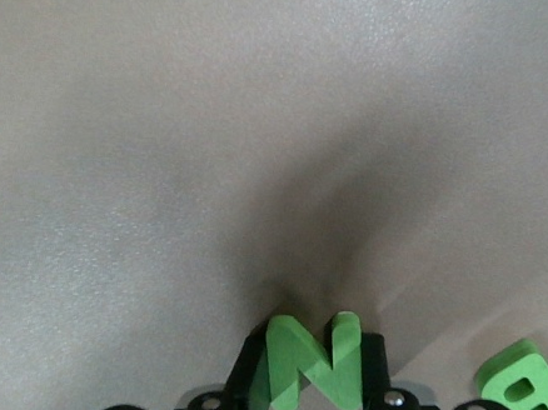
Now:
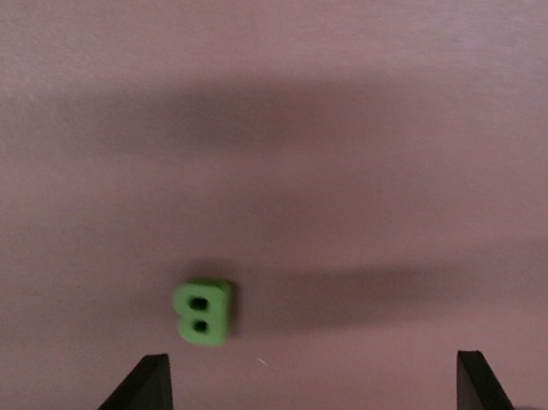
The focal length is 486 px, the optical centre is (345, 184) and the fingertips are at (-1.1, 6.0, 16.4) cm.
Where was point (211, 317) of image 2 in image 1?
[545, 393]
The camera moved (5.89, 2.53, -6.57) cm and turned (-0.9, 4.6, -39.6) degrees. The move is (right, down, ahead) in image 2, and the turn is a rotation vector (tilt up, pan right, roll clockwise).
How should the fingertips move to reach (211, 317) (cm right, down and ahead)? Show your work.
Match in image 1: (545, 393)
Lens distortion: small
With the camera's turn undone = (545, 393) rotated by (0.9, -4.6, 39.6) degrees = (332, 446)
Shift in y = 446 − 317 = 129 px
Pixels from centre = 446 − 184 = 262 px
Depth = (focal length × move down − pixels from centre × move ahead) / shift = (486 × 2.53 − 262 × (-6.57)) / 129 = (1229.58 − (-1721.34)) / 129 = 2950.92 / 129 = 22.9 cm
Right of the camera = (x − centre x) × depth / focal length = (211 − 345) × 22.9 / 486 = -6.3 cm
Down from the camera = (y − centre y) × depth / focal length = (317 − 184) × 22.9 / 486 = 6.3 cm
Offset = (right, down, depth) − fingertips = (-6.3, 6.3, 22.9) − (-1.1, 6.0, 16.4) = (-5.2, 0.3, 6.5) cm
Between the fingers? no
